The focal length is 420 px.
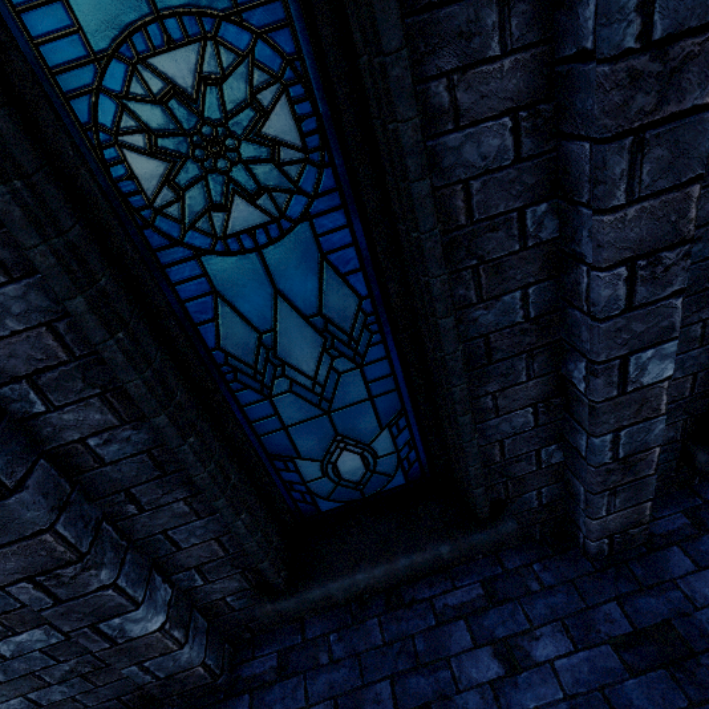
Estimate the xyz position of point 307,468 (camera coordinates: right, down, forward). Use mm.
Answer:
(-296, 715, 2681)

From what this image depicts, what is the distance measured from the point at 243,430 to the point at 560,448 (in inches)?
76.2

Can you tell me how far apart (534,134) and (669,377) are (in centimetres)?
137

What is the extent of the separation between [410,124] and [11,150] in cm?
133

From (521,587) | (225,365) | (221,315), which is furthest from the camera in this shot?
(521,587)

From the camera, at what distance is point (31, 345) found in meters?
1.75

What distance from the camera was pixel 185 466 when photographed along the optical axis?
205 cm

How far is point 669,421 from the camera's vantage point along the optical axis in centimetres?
269

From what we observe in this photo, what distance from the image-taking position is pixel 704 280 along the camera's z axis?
7.11 ft

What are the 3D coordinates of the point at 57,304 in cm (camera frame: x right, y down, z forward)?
(-117, -20, 169)

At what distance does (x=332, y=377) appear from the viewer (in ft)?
7.77

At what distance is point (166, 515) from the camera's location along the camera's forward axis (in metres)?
2.36

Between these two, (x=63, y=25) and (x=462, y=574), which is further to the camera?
(x=462, y=574)

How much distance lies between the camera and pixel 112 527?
2279mm

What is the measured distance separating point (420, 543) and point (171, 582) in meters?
1.56

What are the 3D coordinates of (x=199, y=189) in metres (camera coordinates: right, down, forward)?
(-0.64, -0.69, 1.78)

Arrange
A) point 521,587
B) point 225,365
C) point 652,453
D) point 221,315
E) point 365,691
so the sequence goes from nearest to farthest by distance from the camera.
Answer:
point 221,315, point 225,365, point 652,453, point 365,691, point 521,587

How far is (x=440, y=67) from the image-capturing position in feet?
4.89

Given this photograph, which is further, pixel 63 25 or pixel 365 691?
pixel 365 691

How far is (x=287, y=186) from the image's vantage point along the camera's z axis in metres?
1.83

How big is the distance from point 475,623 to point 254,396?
6.85 ft

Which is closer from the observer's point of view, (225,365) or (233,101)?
(233,101)

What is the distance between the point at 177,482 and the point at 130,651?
3.70 feet
